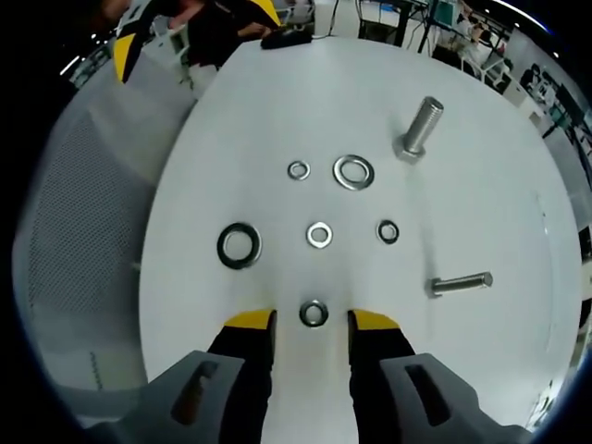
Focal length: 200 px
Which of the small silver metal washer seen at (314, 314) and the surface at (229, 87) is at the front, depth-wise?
The small silver metal washer seen at (314, 314)
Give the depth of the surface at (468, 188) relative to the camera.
Approximately 154 mm
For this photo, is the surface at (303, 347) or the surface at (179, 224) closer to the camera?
The surface at (303, 347)
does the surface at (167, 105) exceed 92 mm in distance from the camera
Yes
